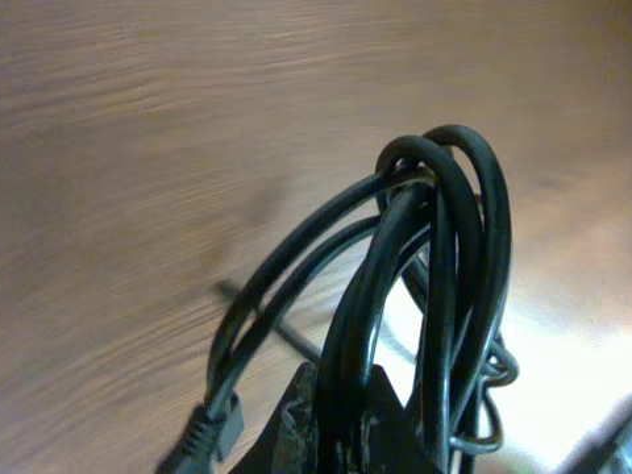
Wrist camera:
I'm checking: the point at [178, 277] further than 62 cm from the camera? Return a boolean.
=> False
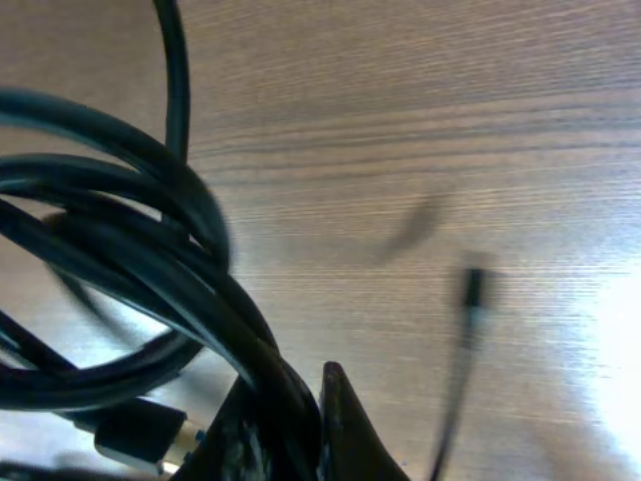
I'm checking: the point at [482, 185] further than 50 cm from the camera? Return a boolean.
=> False
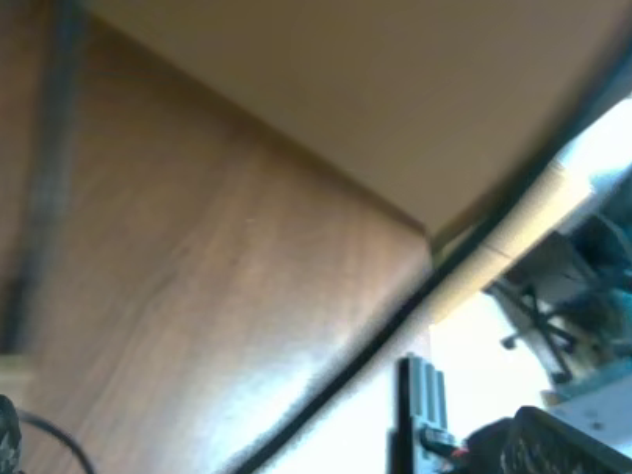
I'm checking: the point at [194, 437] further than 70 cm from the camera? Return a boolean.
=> False
